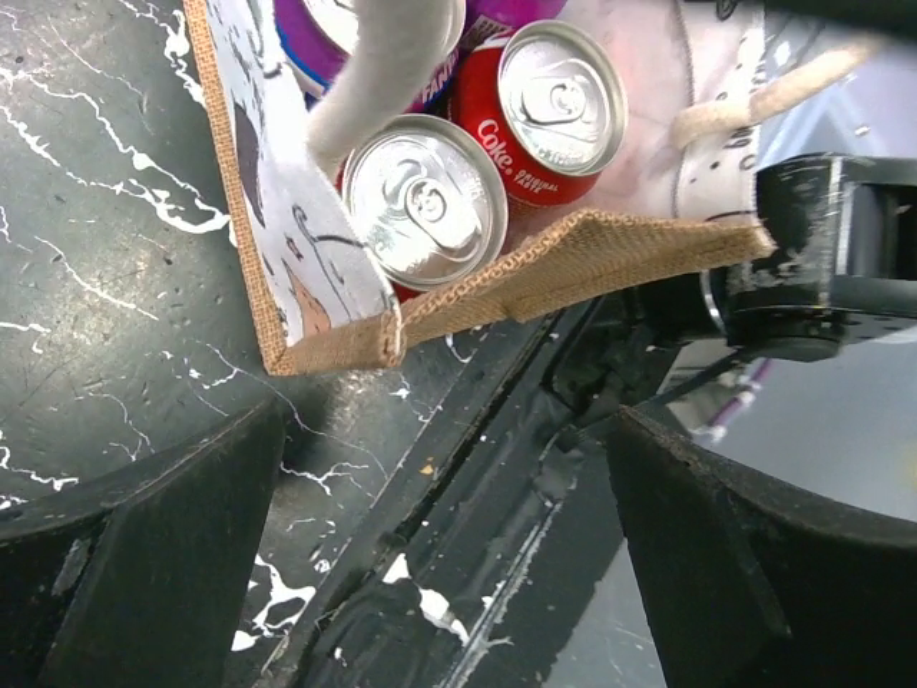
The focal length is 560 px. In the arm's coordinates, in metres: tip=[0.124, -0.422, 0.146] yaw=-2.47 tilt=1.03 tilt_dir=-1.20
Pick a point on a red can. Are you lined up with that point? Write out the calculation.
Red can: at (539, 96)
Spot straight below the gripper: (323, 409)
Error right in the picture ≈ 0.039 m
Error up in the picture ≈ 0.104 m
Picture right, in the arm's axes = (cos(yaw), sin(yaw)) = (cos(-2.47), sin(-2.47)) = (-0.783, -0.622)
Picture up, in the arm's axes = (-sin(yaw), cos(yaw)) = (0.622, -0.783)
Move = error right * picture right + error up * picture up = 0.039 * (-0.783, -0.622) + 0.104 * (0.622, -0.783) = (0.034, -0.106) m
New position = tip + move = (0.124, -0.422) + (0.034, -0.106) = (0.158, -0.528) m
Length of the move = sqrt(0.034^2 + (-0.106)^2) = 0.111 m
Lined up (within 0.02 m)? 0.111 >= 0.02, so no
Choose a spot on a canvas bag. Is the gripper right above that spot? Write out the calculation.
Canvas bag: at (616, 240)
Spot straight below the gripper: (323, 409)
Error right in the picture ≈ 0.047 m
Error up in the picture ≈ 0.051 m
Picture right, in the arm's axes = (cos(yaw), sin(yaw)) = (cos(-2.47), sin(-2.47)) = (-0.783, -0.622)
Picture up, in the arm's axes = (-sin(yaw), cos(yaw)) = (0.622, -0.783)
Move = error right * picture right + error up * picture up = 0.047 * (-0.783, -0.622) + 0.051 * (0.622, -0.783) = (-0.005, -0.069) m
New position = tip + move = (0.124, -0.422) + (-0.005, -0.069) = (0.119, -0.491) m
Length of the move = sqrt((-0.005)^2 + (-0.069)^2) = 0.069 m
Lined up (within 0.02 m)? 0.069 >= 0.02, so no
